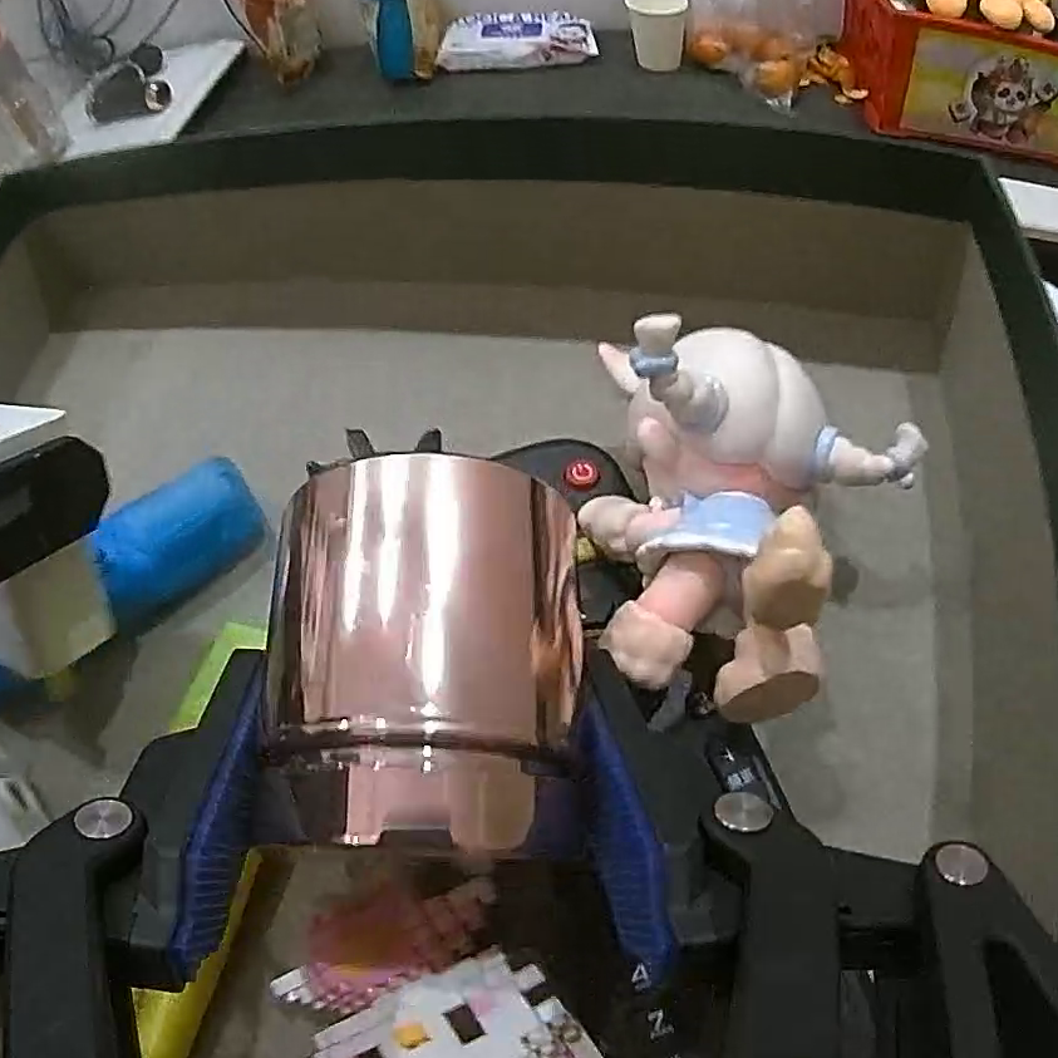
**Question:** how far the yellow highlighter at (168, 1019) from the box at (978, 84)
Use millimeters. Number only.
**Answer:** 942

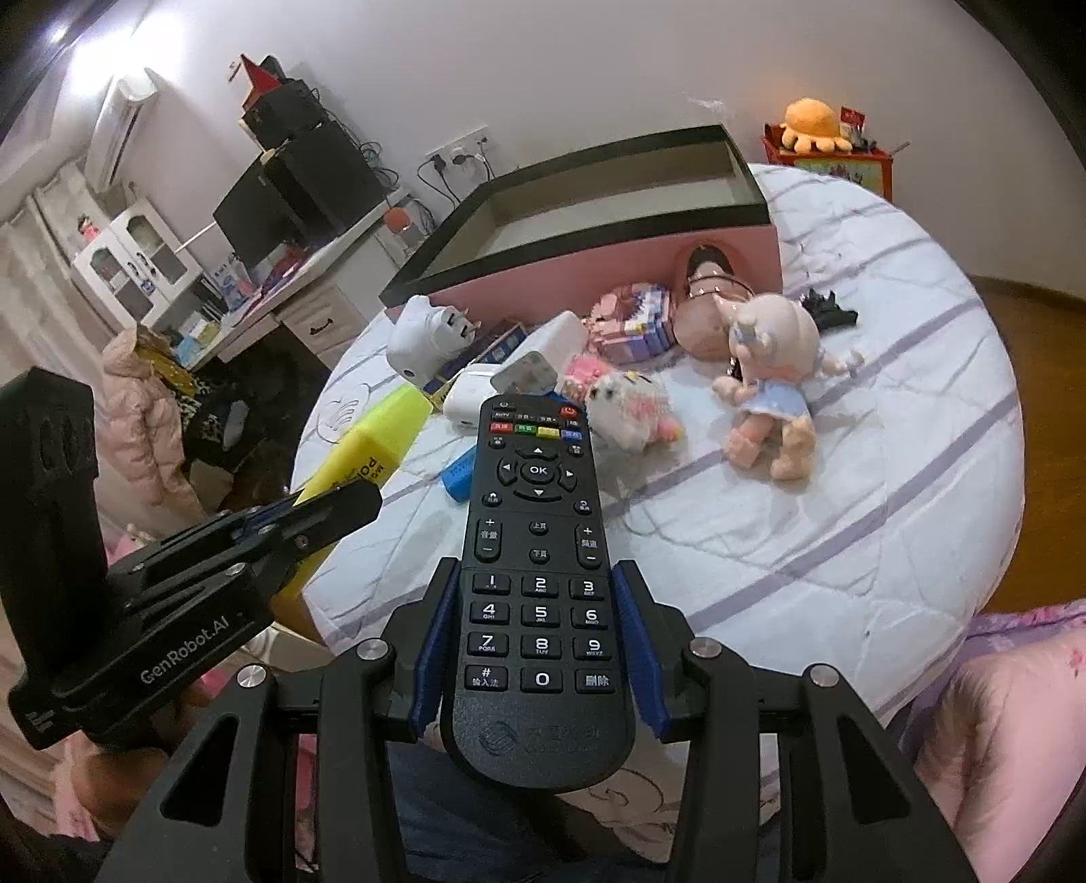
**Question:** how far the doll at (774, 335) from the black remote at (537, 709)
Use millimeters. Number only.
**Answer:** 146

